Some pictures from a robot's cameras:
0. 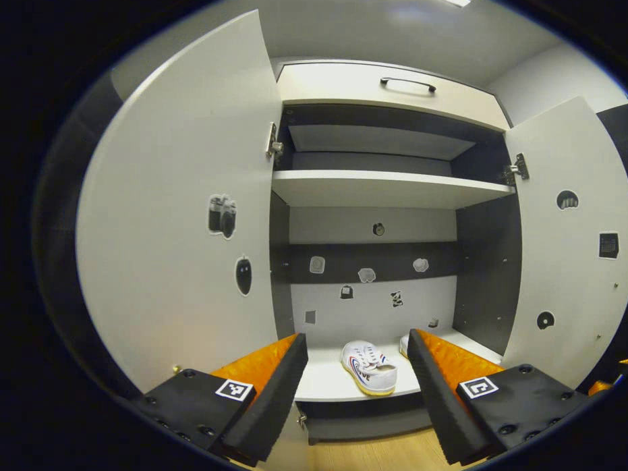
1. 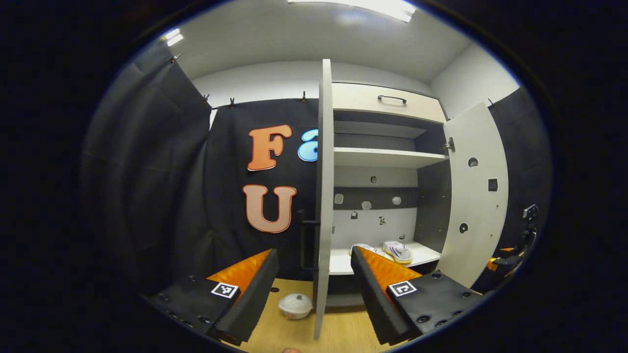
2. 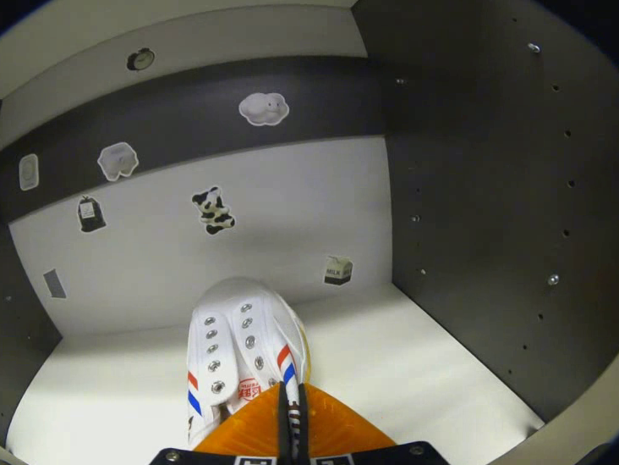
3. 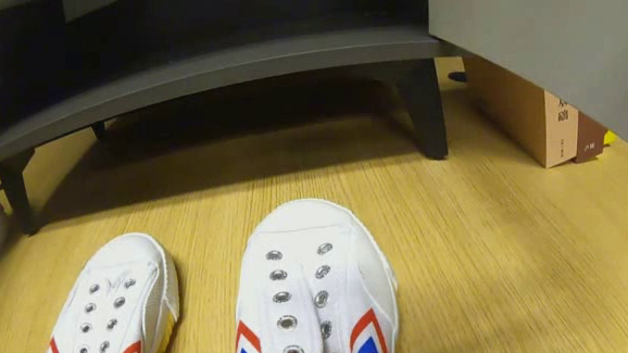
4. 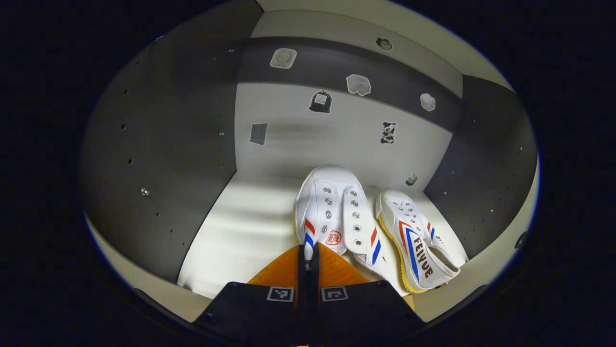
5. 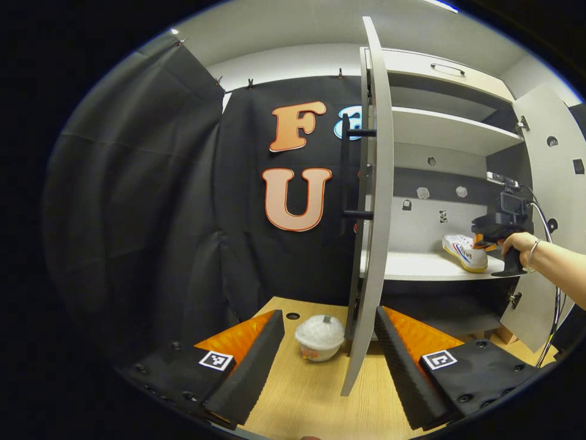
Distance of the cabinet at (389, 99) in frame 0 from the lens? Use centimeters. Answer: About 32.1 cm.
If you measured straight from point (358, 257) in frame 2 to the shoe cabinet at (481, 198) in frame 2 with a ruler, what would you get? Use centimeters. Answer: About 18.9 cm.
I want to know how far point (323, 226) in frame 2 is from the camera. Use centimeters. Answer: About 31.4 cm.
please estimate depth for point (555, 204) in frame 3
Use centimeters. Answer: About 26.9 cm.
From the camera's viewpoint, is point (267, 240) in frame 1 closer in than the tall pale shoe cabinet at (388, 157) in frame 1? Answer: Nope.
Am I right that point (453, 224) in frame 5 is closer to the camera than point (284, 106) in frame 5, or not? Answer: Yep.
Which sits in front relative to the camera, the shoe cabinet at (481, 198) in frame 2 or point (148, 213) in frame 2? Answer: The shoe cabinet at (481, 198) in frame 2.
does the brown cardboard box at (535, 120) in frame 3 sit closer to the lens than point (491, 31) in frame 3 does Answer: Nope.
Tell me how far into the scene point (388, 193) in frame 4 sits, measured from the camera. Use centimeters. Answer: About 26.3 cm.
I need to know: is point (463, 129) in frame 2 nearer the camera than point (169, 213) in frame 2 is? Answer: Yep.
